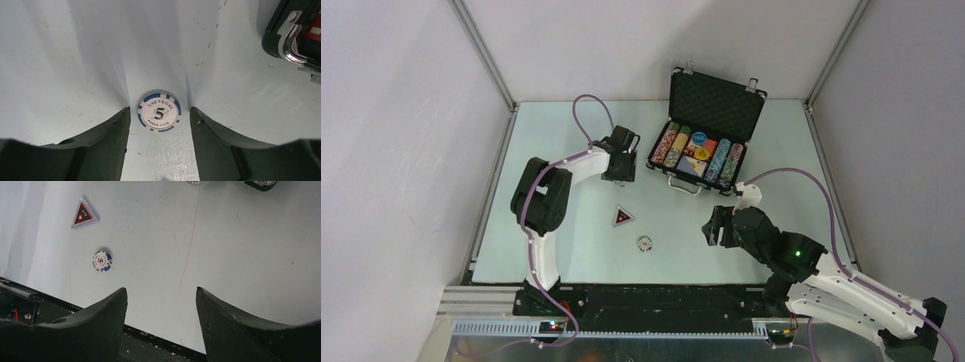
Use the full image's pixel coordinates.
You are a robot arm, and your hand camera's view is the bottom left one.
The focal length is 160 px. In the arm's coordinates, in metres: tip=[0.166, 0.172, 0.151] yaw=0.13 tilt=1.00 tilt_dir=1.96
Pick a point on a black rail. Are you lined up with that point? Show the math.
Black rail: at (45, 309)
Spot straight below the gripper: (191, 287)
Offset right in the picture: about -0.351 m
Offset up in the picture: about -0.058 m
Picture right, in the arm's axes = (cos(yaw), sin(yaw)) = (cos(0.13), sin(0.13)) = (0.992, 0.130)
Picture up, in the arm's axes = (-sin(yaw), cos(yaw)) = (-0.130, 0.992)
Move = offset right * picture right + offset up * picture up = -0.351 * (0.992, 0.130) + (-0.058) * (-0.130, 0.992) = (-0.341, -0.103) m
Target = tip + move = (0.166, 0.172) + (-0.341, -0.103) = (-0.175, 0.069) m
Distance to move = sqrt((-0.341)^2 + (-0.103)^2) = 0.356 m
Lined up (within 0.02 m)? 0.356 >= 0.02, so no
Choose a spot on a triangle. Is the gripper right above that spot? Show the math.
Triangle: at (83, 215)
Spot straight below the gripper: (191, 287)
Offset right in the picture: about -0.230 m
Offset up in the picture: about 0.154 m
Picture right, in the arm's axes = (cos(yaw), sin(yaw)) = (cos(0.13), sin(0.13)) = (0.992, 0.130)
Picture up, in the arm's axes = (-sin(yaw), cos(yaw)) = (-0.130, 0.992)
Move = offset right * picture right + offset up * picture up = -0.230 * (0.992, 0.130) + 0.154 * (-0.130, 0.992) = (-0.248, 0.123) m
Target = tip + move = (0.166, 0.172) + (-0.248, 0.123) = (-0.082, 0.295) m
Distance to move = sqrt((-0.248)^2 + 0.123^2) = 0.277 m
Lined up (within 0.02 m)? 0.277 >= 0.02, so no
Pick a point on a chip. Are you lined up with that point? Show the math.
Chip: at (101, 261)
Spot straight below the gripper: (191, 287)
Offset right in the picture: about -0.179 m
Offset up in the picture: about 0.052 m
Picture right, in the arm's axes = (cos(yaw), sin(yaw)) = (cos(0.13), sin(0.13)) = (0.992, 0.130)
Picture up, in the arm's axes = (-sin(yaw), cos(yaw)) = (-0.130, 0.992)
Move = offset right * picture right + offset up * picture up = -0.179 * (0.992, 0.130) + 0.052 * (-0.130, 0.992) = (-0.184, 0.028) m
Target = tip + move = (0.166, 0.172) + (-0.184, 0.028) = (-0.018, 0.200) m
Distance to move = sqrt((-0.184)^2 + 0.028^2) = 0.186 m
Lined up (within 0.02 m)? 0.186 >= 0.02, so no
